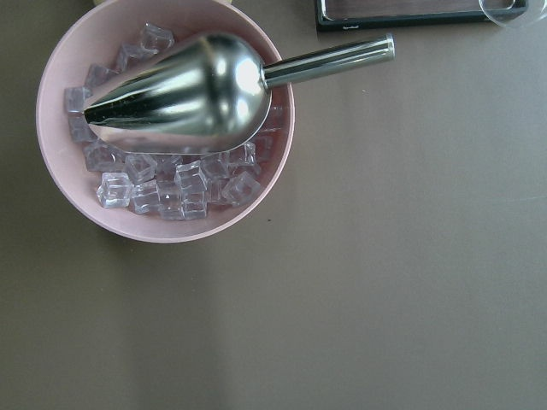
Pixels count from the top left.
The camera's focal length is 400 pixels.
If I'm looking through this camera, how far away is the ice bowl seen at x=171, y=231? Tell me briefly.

From the viewpoint of this photo, the ice bowl seen at x=171, y=231 is 325 mm away.

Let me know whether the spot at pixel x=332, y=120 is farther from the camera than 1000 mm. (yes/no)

No

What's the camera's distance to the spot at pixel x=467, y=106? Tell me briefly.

The spot at pixel x=467, y=106 lies at roughly 410 mm from the camera.

